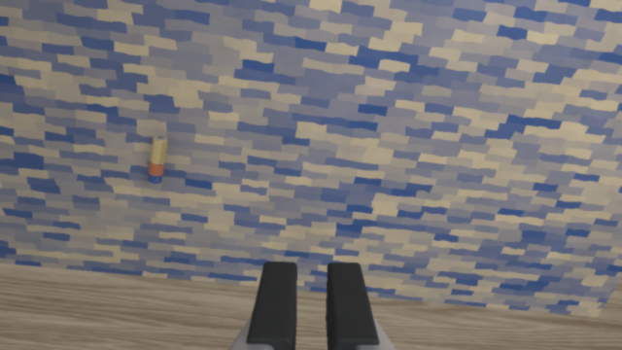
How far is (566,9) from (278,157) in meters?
0.306

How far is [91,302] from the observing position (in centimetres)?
131.8

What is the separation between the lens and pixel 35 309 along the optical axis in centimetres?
132.5

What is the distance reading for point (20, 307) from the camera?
4.328ft

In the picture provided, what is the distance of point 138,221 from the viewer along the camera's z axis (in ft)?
1.397

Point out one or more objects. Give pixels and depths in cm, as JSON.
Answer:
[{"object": "battery", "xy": [157, 158], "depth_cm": 37.9}]

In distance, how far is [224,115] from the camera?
376mm

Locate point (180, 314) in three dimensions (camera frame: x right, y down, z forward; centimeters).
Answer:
(-47.7, 50.9, 135.1)

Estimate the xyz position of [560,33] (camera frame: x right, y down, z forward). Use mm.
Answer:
(236, -134, 351)

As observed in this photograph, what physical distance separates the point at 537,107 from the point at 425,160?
0.406 ft

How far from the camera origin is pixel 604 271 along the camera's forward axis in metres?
0.474

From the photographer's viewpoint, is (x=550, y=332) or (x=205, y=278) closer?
(x=205, y=278)

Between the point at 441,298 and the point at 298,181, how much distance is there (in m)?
0.254

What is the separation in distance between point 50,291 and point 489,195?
146.2 cm

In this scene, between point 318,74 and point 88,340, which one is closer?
point 318,74

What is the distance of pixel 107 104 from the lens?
14.50 inches

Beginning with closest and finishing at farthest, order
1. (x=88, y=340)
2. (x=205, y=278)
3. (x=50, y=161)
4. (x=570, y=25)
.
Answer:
1. (x=570, y=25)
2. (x=50, y=161)
3. (x=205, y=278)
4. (x=88, y=340)

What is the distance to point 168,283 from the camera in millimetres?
1290
